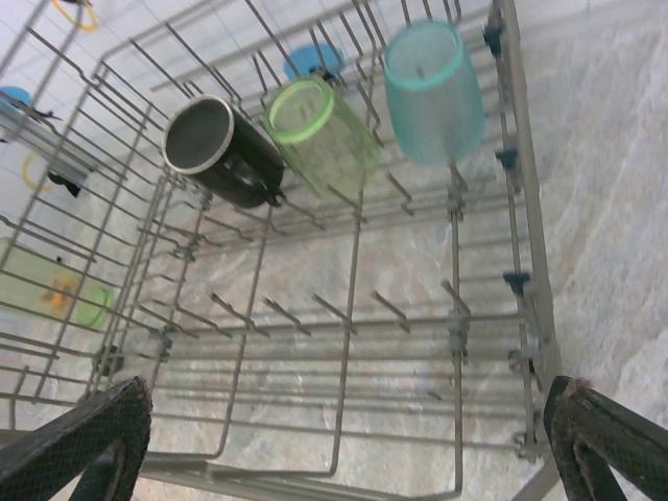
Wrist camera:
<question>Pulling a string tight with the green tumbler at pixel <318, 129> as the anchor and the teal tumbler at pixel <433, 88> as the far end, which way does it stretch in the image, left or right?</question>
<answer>Right</answer>
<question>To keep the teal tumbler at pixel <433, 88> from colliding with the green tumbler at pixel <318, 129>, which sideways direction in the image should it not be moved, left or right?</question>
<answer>Left</answer>
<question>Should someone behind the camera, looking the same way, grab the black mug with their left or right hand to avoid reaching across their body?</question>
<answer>Left</answer>
